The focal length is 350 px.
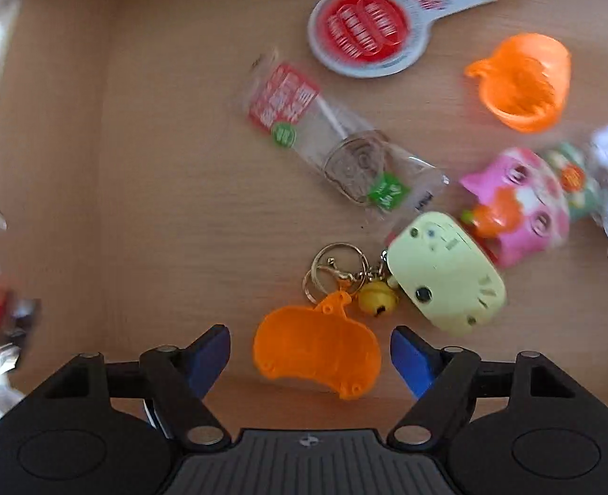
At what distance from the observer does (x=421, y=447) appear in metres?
0.053

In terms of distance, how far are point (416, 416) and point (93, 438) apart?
0.205ft

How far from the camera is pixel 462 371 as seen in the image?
79 millimetres

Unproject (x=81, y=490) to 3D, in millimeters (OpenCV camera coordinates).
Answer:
(-34, 37, 36)

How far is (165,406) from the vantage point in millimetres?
64

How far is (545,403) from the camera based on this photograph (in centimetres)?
5.7

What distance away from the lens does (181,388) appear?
72 mm

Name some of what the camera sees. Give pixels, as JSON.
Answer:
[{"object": "pale yellow cat-face charm", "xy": [447, 274]}, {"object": "drawer", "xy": [154, 175]}, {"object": "flat orange pumpkin-shaped tag", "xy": [317, 354]}, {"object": "pink toy", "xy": [522, 203]}, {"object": "orange cup", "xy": [522, 81]}, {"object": "red round paddle tag", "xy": [362, 29]}]

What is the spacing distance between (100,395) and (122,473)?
0.028 meters

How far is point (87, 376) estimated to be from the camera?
7.2 centimetres

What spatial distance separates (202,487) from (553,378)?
0.271ft

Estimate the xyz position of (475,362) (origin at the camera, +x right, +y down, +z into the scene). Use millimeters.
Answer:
(46, 31, 82)

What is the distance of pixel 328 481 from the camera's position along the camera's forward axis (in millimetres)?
46

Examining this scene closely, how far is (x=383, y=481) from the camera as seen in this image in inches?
1.77

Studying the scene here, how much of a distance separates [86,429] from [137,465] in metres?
0.015
